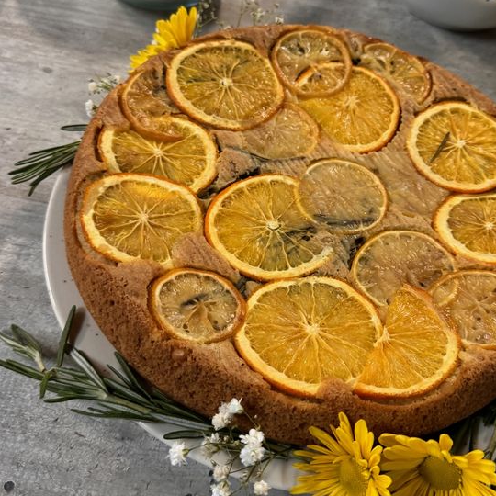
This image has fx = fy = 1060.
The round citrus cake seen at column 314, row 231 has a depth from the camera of 54.6 cm.
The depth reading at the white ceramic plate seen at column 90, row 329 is 52.3 cm.
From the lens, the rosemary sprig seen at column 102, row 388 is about 50.2 cm away.
